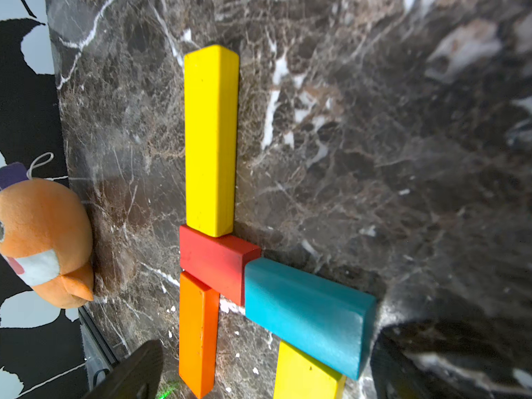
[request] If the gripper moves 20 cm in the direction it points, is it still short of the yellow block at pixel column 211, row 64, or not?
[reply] No.
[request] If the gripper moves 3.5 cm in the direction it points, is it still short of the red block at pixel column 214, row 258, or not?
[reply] Yes.
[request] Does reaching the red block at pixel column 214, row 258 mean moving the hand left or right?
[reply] Left.
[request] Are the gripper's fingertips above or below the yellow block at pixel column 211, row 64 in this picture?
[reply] Below.
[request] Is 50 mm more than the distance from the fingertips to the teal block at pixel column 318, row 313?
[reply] Yes.
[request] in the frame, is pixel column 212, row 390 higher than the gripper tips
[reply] No.
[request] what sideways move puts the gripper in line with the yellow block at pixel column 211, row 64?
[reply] 1 in left.
